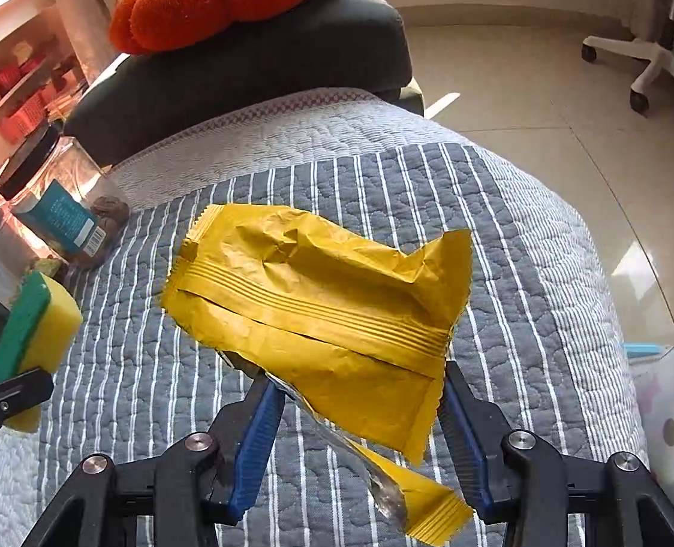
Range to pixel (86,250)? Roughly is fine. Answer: Close to 364 mm.
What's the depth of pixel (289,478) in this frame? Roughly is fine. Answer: I'd say 229 mm.
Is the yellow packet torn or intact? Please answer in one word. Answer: Torn
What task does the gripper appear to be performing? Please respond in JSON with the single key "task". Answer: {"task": "picking up or handling a yellow wrapper"}
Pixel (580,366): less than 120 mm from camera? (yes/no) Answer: no
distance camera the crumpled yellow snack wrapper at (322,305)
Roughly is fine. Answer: About 103 mm.
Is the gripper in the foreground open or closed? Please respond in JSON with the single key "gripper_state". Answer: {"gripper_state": "open"}
